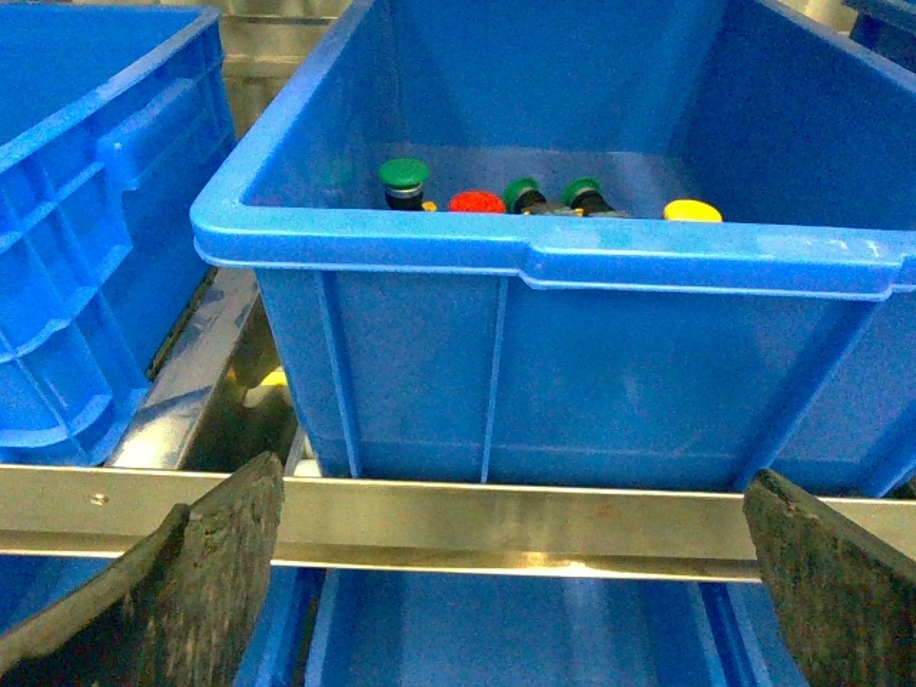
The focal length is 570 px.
So is the ribbed blue neighbour crate near (86,215) left of the fingers, or right of them? -> Left.
Robot self-check: advance 4.4 inches in gripper direction; still short of the ribbed blue neighbour crate near (86,215)? -> Yep.
